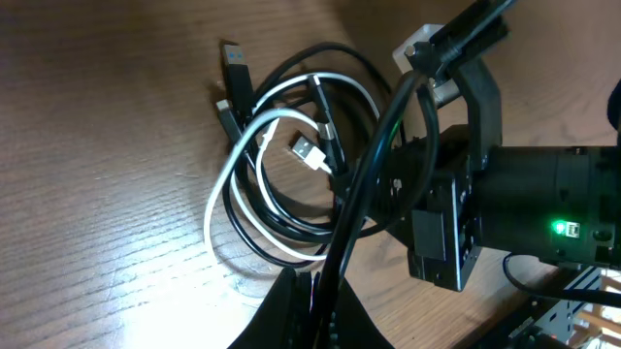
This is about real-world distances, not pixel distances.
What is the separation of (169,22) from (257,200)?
0.120 metres

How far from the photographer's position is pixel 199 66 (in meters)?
0.191

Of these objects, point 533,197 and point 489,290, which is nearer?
point 533,197

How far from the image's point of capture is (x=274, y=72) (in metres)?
0.213

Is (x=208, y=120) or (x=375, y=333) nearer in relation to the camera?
(x=375, y=333)

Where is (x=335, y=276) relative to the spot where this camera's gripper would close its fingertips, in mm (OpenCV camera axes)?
(6, -8, -17)

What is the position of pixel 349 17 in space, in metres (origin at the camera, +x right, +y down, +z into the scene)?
(0.027, -0.118, 0.235)

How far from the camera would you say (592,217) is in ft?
0.420

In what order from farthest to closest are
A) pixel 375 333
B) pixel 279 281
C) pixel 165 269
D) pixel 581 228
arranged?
pixel 165 269 → pixel 581 228 → pixel 279 281 → pixel 375 333

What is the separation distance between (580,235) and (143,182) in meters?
0.220

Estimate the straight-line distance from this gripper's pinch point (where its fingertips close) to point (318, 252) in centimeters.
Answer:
15.2

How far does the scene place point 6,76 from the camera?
0.494ft

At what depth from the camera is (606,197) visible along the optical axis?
0.412 feet

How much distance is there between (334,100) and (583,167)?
15.4 cm

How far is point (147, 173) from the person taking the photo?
18.5cm

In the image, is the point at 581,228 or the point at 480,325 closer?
the point at 581,228

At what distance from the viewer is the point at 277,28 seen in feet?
0.690

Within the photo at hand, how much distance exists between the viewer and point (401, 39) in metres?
0.261

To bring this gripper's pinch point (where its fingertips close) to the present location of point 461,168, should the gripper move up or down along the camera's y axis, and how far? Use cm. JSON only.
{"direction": "up", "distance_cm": 3.7}

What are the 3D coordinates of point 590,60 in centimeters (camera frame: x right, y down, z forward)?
(36.7, -15.1, 41.3)

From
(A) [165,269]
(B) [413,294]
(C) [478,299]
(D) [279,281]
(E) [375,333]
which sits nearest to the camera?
(E) [375,333]

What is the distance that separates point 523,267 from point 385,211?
31.1 cm

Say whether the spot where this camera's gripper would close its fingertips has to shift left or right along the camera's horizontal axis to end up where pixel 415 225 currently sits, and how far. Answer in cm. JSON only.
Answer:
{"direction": "right", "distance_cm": 5.1}

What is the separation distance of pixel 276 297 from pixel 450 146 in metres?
0.132

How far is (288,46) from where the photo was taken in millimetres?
216

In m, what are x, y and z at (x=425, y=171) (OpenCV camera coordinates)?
(0.050, -0.002, 0.141)

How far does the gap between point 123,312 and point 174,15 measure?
17.8 cm
